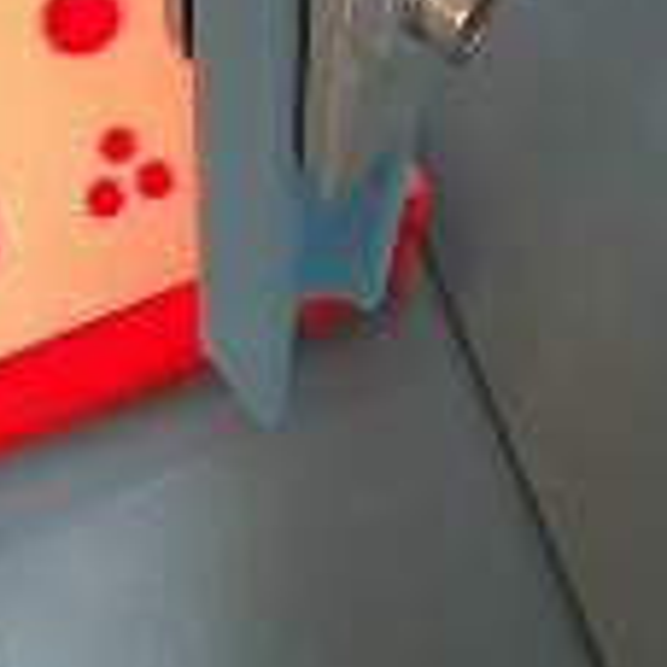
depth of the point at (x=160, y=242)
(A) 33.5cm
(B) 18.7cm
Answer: (A) 33.5cm
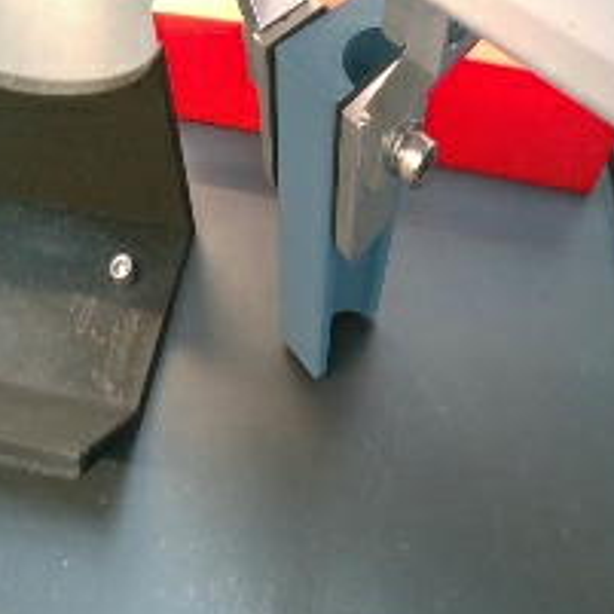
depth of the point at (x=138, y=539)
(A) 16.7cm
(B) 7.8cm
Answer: (A) 16.7cm
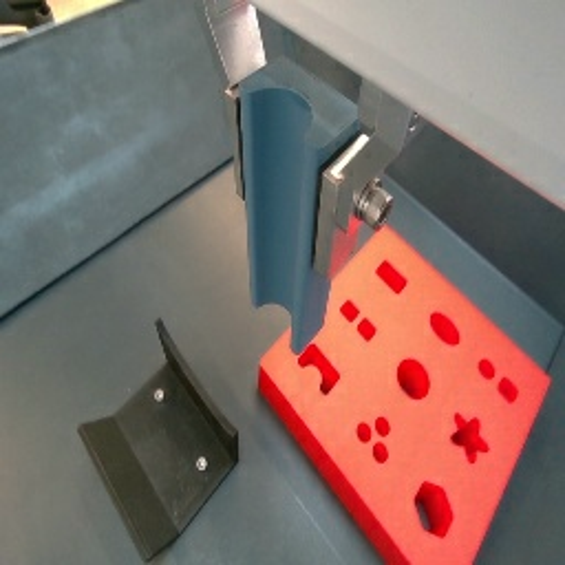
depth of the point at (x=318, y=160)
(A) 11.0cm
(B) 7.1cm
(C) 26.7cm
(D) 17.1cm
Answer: (A) 11.0cm
